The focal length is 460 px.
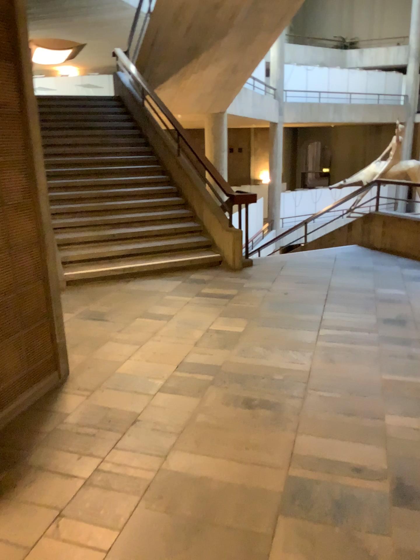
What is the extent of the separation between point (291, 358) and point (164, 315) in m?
1.39

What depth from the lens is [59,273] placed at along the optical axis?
122 inches

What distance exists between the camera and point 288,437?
2.45m

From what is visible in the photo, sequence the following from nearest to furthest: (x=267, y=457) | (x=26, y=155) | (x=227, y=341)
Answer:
1. (x=267, y=457)
2. (x=26, y=155)
3. (x=227, y=341)

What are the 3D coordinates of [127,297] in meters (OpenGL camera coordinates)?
(-0.85, -0.24, -4.78)

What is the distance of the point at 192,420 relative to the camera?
2637 mm

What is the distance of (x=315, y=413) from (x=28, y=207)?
81.2 inches

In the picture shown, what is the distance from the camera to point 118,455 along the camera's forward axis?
236cm

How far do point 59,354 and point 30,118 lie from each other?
1.49 metres

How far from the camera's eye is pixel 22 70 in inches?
102

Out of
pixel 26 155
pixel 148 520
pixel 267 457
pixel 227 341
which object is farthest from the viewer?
pixel 227 341

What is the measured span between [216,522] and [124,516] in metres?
0.39

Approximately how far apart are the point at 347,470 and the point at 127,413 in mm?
1261

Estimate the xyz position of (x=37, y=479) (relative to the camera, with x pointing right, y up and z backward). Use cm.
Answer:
(-82, -98, -221)

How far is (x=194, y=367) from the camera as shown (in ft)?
10.7

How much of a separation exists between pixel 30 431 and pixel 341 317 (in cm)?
264

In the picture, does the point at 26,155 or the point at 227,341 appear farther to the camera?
the point at 227,341

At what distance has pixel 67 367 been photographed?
3.25 meters

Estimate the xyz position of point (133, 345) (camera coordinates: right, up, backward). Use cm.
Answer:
(-60, -57, -365)

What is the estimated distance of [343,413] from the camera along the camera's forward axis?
264cm

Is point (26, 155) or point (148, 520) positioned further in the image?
point (26, 155)

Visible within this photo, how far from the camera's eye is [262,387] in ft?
9.73
